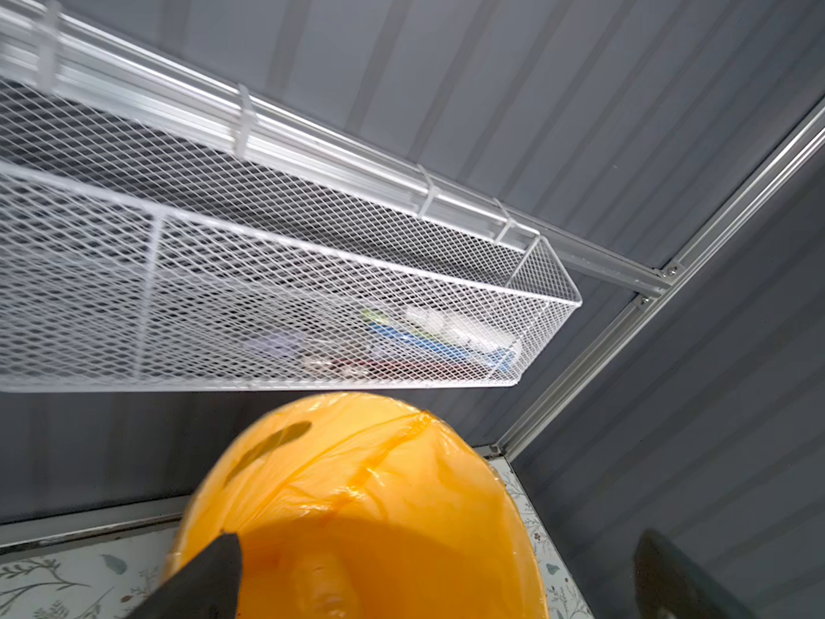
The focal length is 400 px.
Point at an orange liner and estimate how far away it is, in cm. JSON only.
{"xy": [420, 525], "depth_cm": 41.4}
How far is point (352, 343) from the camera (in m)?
0.291
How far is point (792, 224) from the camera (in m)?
0.562
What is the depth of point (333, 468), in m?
0.406
